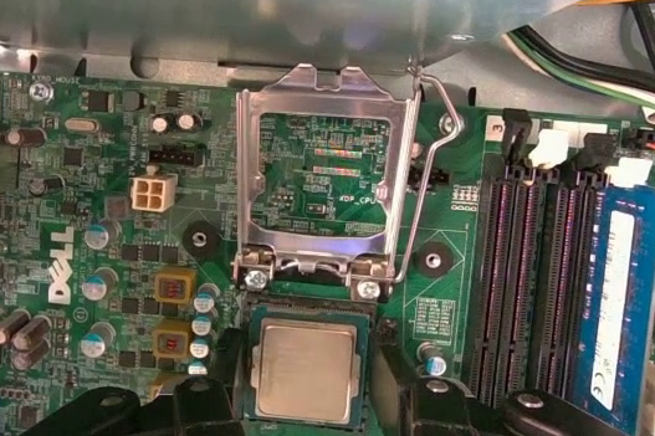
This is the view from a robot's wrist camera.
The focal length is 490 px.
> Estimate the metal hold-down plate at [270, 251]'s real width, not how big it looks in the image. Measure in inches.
about 1.8 in
